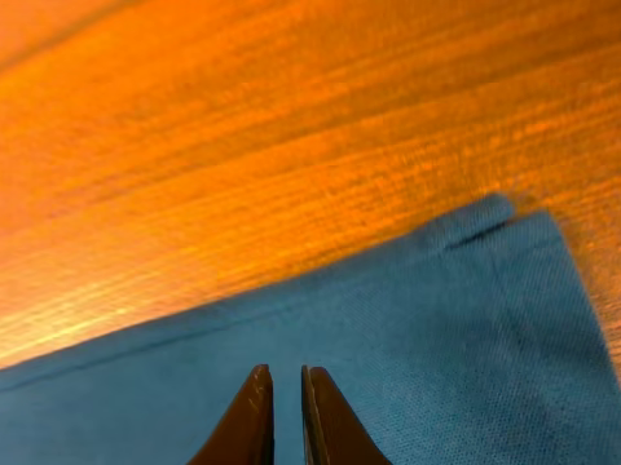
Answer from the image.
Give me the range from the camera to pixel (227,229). 6.8 in.
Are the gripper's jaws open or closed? Slightly open
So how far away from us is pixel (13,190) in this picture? 8.0 in.
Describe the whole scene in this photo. A piece of plain fabric lies on a wooden surface with a warm orange tone and visible grain. The fabric fills the lower part of the view, with its top edge running diagonally and a small fold near its upper right corner. Two dark, pointed gripper tips reach in from the bottom edge.
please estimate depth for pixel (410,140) 6.5 in.
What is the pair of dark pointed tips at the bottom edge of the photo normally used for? They are normally used for grasping and picking up objects.
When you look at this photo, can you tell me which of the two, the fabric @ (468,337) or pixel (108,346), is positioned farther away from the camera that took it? Pixel (108,346).
